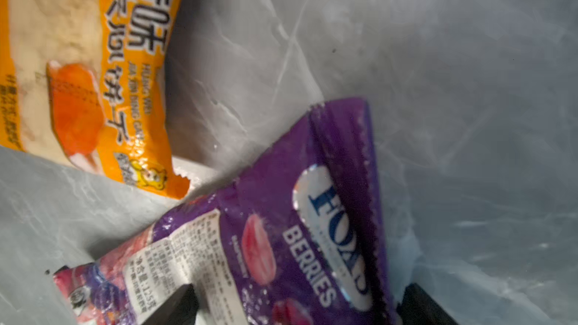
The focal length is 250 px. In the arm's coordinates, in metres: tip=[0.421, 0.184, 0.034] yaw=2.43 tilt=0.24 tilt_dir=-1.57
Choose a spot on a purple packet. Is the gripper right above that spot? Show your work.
Purple packet: pixel (283, 264)
Spot straight below the gripper: (296, 297)
Error right in the picture ≈ -0.003 m
Error up in the picture ≈ 0.021 m
Picture right, in the arm's axes = (cos(yaw), sin(yaw)) = (cos(2.43), sin(2.43)) = (-0.757, 0.653)
Picture up, in the arm's axes = (-sin(yaw), cos(yaw)) = (-0.653, -0.757)
Move = error right * picture right + error up * picture up = -0.003 * (-0.757, 0.653) + 0.021 * (-0.653, -0.757) = (-0.011, -0.018) m
New position = tip + move = (0.421, 0.184) + (-0.011, -0.018) = (0.410, 0.166) m
Length of the move = sqrt((-0.011)^2 + (-0.018)^2) = 0.021 m
Lined up (within 0.02 m)? 0.021 >= 0.02, so no
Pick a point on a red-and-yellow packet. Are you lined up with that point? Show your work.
Red-and-yellow packet: pixel (86, 16)
Spot straight below the gripper: (296, 297)
Error right in the picture ≈ -0.066 m
Error up in the picture ≈ 0.091 m
Picture right, in the arm's axes = (cos(yaw), sin(yaw)) = (cos(2.43), sin(2.43)) = (-0.757, 0.653)
Picture up, in the arm's axes = (-sin(yaw), cos(yaw)) = (-0.653, -0.757)
Move = error right * picture right + error up * picture up = -0.066 * (-0.757, 0.653) + 0.091 * (-0.653, -0.757) = (-0.009, -0.112) m
New position = tip + move = (0.421, 0.184) + (-0.009, -0.112) = (0.412, 0.072) m
Length of the move = sqrt((-0.009)^2 + (-0.112)^2) = 0.112 m
Lined up (within 0.02 m)? 0.112 >= 0.02, so no
